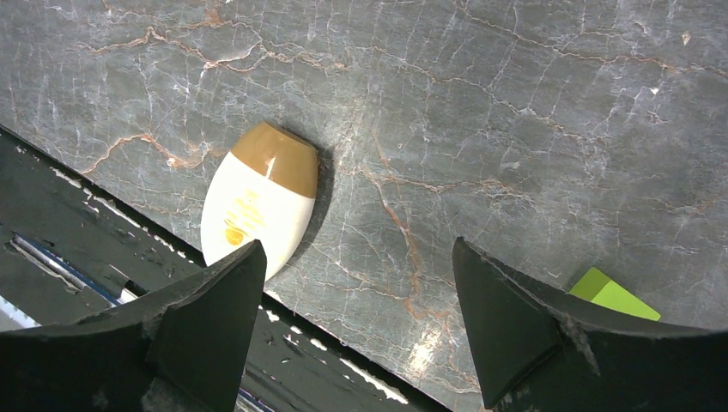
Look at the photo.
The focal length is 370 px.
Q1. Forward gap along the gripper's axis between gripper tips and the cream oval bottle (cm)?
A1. 4.9

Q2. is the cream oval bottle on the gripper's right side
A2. no

